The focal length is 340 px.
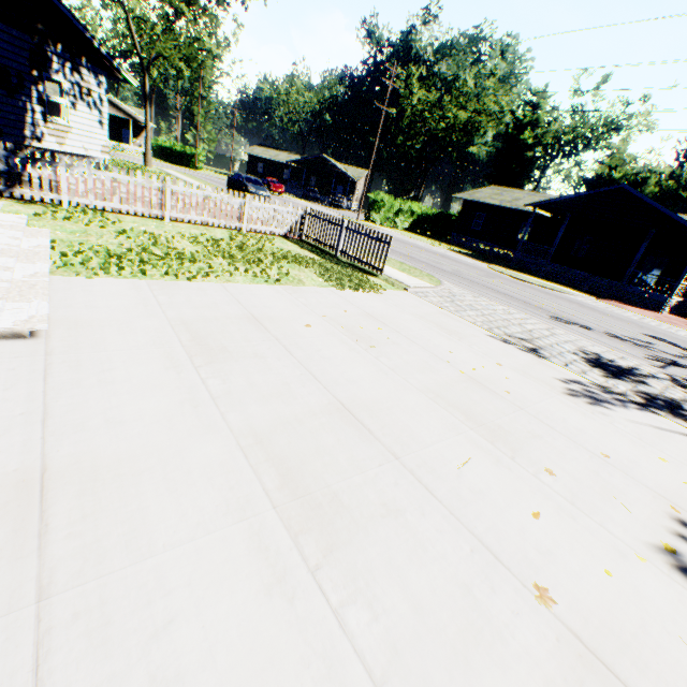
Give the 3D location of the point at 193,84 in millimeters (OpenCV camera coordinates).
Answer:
(-34194, -59196, 78438)

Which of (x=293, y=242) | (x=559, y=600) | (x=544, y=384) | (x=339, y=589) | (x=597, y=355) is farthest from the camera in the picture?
(x=293, y=242)

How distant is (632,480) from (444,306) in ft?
19.7

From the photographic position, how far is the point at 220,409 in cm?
325

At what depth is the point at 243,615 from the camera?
5.89 feet

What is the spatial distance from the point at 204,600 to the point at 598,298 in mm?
24834

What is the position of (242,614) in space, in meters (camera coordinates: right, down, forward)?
(-0.53, 1.42, 1.80)

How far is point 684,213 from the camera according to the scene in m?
61.1

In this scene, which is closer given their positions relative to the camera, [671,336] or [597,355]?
[597,355]

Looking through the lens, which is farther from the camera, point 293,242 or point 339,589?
point 293,242

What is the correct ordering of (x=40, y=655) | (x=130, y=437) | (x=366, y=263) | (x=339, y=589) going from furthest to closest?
(x=366, y=263) → (x=130, y=437) → (x=339, y=589) → (x=40, y=655)

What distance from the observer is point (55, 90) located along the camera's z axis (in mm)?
48938

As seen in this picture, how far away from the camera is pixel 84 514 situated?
6.80ft

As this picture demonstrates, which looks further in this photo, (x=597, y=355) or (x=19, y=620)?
(x=597, y=355)

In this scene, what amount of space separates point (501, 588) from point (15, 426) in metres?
3.62

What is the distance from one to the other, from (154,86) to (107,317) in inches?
3692

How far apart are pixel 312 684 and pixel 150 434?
2020 millimetres

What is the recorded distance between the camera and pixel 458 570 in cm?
232

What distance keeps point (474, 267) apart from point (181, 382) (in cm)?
1935

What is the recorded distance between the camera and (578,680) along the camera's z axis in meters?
1.89

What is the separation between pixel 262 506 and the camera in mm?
2412

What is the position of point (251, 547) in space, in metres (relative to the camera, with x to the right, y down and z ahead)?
(-0.57, 1.27, 2.13)

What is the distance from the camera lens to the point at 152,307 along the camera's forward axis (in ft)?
16.1
